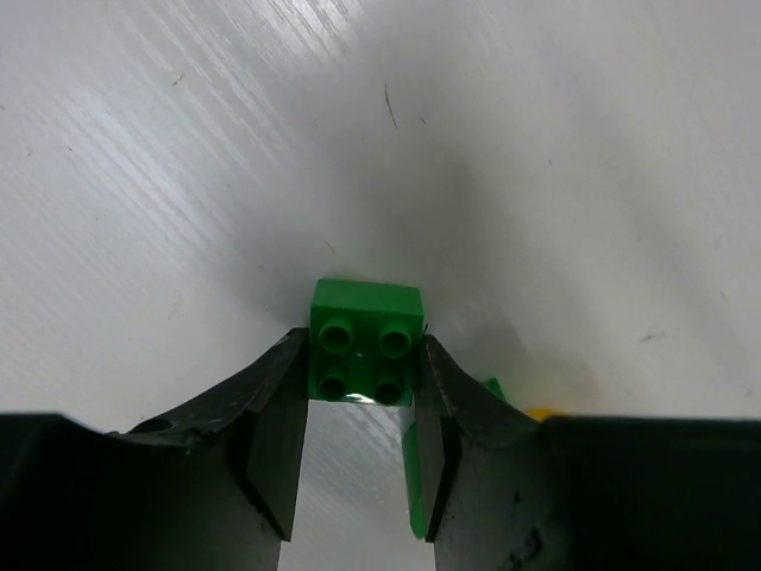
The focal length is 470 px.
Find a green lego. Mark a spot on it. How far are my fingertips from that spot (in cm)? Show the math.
Where the fingertips would meet: at (361, 342), depth ≈ 14.9 cm
Green lego: at (365, 339), depth ≈ 13.5 cm
Ahead = object depth - fingertip depth = 13.5 - 14.9 = -1.4 cm
Right of the fingertips ≈ 0.2 cm
Down from the fingertips ≈ -0.2 cm
Total distance = sqrt(ahead^2 + right^2 + down^2) = sqrt((-1.4)^2 + 0.2^2 + (-0.2)^2) = 1.4 cm
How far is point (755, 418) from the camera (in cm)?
18.4
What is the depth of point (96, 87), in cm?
12.3
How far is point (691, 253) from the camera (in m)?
0.150
